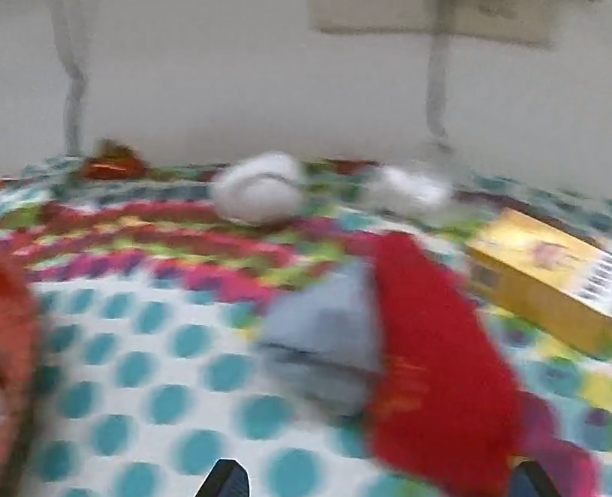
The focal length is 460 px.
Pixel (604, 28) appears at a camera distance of 24.4 centimeters.
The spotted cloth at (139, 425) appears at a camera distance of 20.0 centimeters.
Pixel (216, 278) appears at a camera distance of 28.0 centimeters.
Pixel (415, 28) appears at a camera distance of 29.4 centimeters.
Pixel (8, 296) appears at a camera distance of 29.3 centimeters.
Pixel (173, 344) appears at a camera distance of 24.0 centimeters.
